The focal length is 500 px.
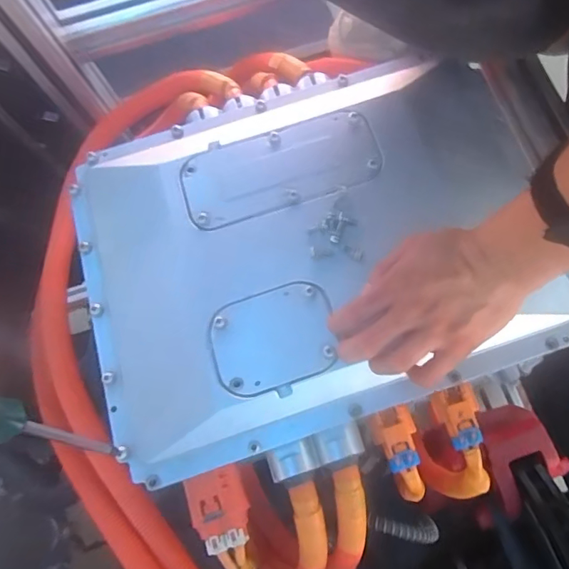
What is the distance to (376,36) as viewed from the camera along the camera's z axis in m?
0.494

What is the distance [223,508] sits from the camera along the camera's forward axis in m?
0.383

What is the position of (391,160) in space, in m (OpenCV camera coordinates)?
(0.092, -0.103, 0.413)

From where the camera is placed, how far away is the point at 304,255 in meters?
0.401

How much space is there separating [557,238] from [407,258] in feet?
0.370

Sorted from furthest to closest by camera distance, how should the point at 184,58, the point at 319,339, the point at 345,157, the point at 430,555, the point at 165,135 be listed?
the point at 184,58
the point at 430,555
the point at 165,135
the point at 345,157
the point at 319,339

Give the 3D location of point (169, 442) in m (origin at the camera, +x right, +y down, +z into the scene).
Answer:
(-0.082, 0.119, 0.385)

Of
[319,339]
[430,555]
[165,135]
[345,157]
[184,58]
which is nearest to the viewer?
[319,339]

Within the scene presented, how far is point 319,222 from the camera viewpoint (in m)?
0.407

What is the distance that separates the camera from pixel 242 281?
1.328 feet

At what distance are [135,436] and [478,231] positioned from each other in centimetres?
29.7

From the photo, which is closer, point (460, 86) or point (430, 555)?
point (460, 86)

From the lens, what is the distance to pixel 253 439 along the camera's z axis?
0.379 meters

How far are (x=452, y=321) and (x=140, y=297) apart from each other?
25.0cm

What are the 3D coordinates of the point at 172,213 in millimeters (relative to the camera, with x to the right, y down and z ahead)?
(-89, -58, 440)

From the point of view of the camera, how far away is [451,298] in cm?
33.3

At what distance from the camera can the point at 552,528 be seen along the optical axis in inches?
16.44

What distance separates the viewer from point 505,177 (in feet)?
1.289

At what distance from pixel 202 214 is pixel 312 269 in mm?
108

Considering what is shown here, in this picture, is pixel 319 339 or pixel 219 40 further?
pixel 219 40

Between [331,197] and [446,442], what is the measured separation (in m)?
0.277

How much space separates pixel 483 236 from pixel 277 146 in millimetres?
201

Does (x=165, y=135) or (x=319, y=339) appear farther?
(x=165, y=135)
